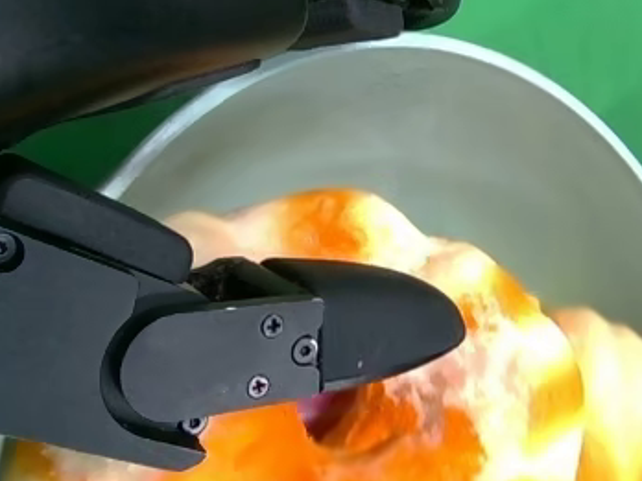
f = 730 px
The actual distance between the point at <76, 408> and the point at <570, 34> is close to 0.297 meters.
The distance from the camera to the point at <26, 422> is 0.097 meters.
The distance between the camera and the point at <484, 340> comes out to 0.158 meters.
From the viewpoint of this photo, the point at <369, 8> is 0.142 meters away.
